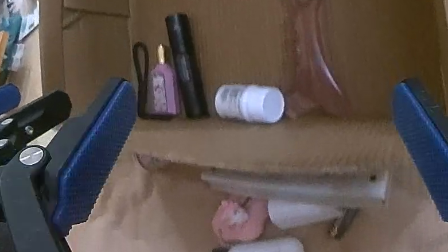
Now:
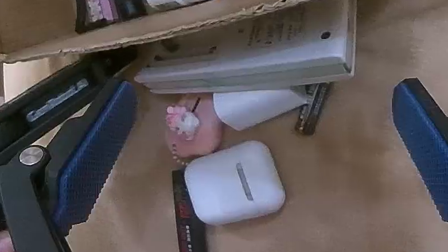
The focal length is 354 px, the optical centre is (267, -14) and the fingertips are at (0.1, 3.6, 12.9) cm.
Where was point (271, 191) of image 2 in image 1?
out of view
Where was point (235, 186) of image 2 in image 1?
out of view
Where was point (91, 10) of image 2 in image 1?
[155, 99]
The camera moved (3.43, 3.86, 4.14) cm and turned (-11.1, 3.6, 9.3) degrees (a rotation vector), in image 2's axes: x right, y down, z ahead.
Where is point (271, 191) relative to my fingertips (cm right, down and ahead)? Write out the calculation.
Same point in image 1: out of view, so can't triangulate
Estimated depth ~ 15.8 cm
Right of the camera ~ 0.2 cm
Down from the camera ~ 10.4 cm
Offset = (right, down, depth) - fingertips = (0.2, 10.4, 15.8) - (0.1, 3.6, 12.9) = (0.1, 6.8, 2.9) cm
Between the fingers? no
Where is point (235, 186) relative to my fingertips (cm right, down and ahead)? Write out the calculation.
Same point in image 1: out of view, so can't triangulate
Estimated depth ~ 16.3 cm
Right of the camera ~ -1.7 cm
Down from the camera ~ 10.4 cm
Offset = (right, down, depth) - fingertips = (-1.7, 10.4, 16.3) - (0.1, 3.6, 12.9) = (-1.8, 6.8, 3.4) cm
Between the fingers? no
